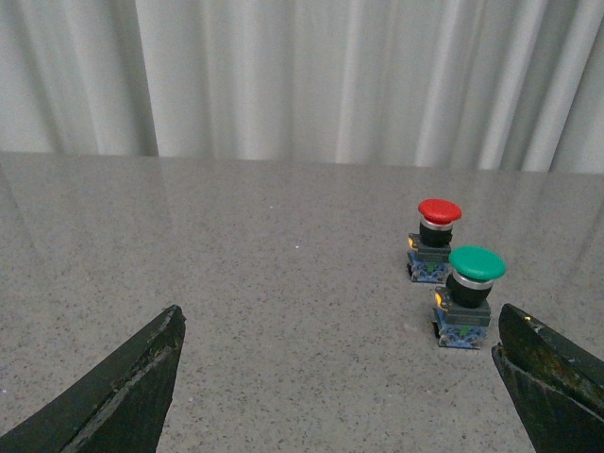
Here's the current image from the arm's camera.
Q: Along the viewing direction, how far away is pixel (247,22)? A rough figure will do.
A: approx. 558 mm
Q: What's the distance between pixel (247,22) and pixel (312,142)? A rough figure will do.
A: approx. 217 mm
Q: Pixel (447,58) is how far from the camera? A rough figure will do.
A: approx. 576 mm
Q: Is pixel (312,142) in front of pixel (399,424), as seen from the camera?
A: nope
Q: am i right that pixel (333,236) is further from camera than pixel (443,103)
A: nope
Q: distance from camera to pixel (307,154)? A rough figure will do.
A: approx. 692 mm
